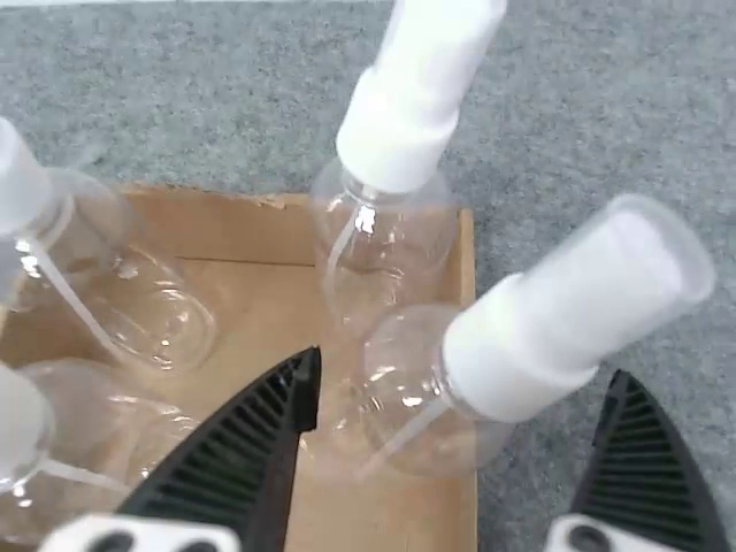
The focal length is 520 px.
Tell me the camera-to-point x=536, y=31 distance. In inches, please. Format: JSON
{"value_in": 14.1}
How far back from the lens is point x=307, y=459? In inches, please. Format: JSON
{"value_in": 9.7}
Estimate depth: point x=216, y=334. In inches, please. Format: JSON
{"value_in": 10.6}
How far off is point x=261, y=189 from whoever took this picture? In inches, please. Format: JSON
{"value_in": 12.0}
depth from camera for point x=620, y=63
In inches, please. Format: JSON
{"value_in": 13.5}
